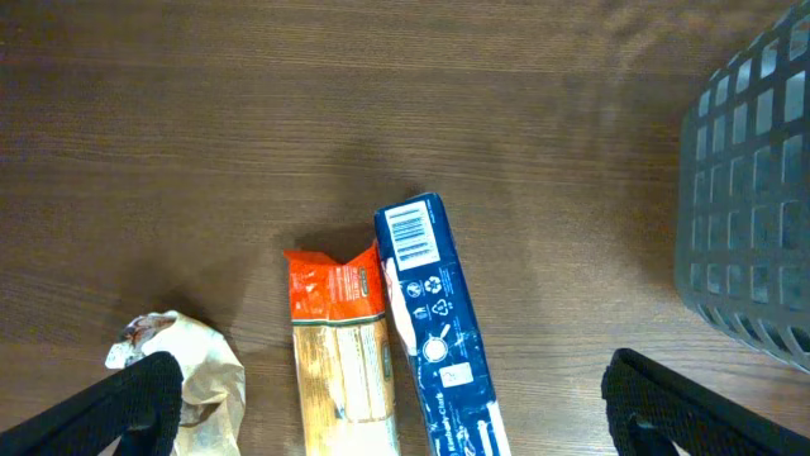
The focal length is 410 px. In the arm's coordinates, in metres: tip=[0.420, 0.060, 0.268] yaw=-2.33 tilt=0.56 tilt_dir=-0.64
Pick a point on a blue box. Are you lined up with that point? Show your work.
Blue box: at (428, 295)
Going straight down, the gripper lands at: (424, 303)
Offset right in the image: about 0.003 m
Offset up in the image: about 0.006 m
Image right, in the arm's axes = (cos(yaw), sin(yaw)) = (cos(-2.33), sin(-2.33)) = (-0.688, -0.725)
Image up, in the arm's axes = (-sin(yaw), cos(yaw)) = (0.725, -0.688)
Move = offset right * image right + offset up * image up = 0.003 * (-0.688, -0.725) + 0.006 * (0.725, -0.688) = (0.002, -0.006) m
Goal = tip + move = (0.420, 0.060) + (0.002, -0.006) = (0.422, 0.054) m
Length of the move = sqrt(0.002^2 + (-0.006)^2) = 0.006 m
Lined up (within 0.02 m)? 0.006 < 0.02, so yes
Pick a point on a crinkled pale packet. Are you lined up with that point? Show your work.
Crinkled pale packet: at (172, 333)
Going straight down, the gripper lands at: (424, 303)
Offset right in the image: about -0.202 m
Offset up in the image: about -0.029 m
Image right, in the arm's axes = (cos(yaw), sin(yaw)) = (cos(-2.33), sin(-2.33)) = (-0.688, -0.725)
Image up, in the arm's axes = (-sin(yaw), cos(yaw)) = (0.725, -0.688)
Move = offset right * image right + offset up * image up = -0.202 * (-0.688, -0.725) + (-0.029) * (0.725, -0.688) = (0.118, 0.166) m
Goal = tip + move = (0.420, 0.060) + (0.118, 0.166) = (0.538, 0.226) m
Length of the move = sqrt(0.118^2 + 0.166^2) = 0.204 m
Lined up (within 0.02 m)? 0.204 >= 0.02, so no
